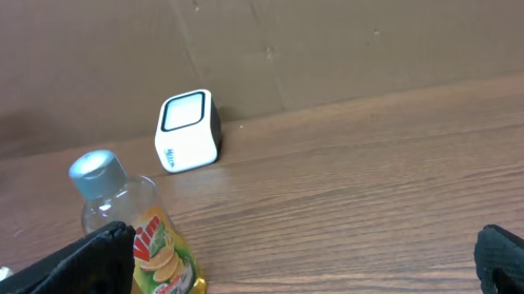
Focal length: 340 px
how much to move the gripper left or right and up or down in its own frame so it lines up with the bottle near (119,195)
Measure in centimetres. 14.6 left, 9.0 down
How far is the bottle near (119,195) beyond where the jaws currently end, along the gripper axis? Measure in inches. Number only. 5.3
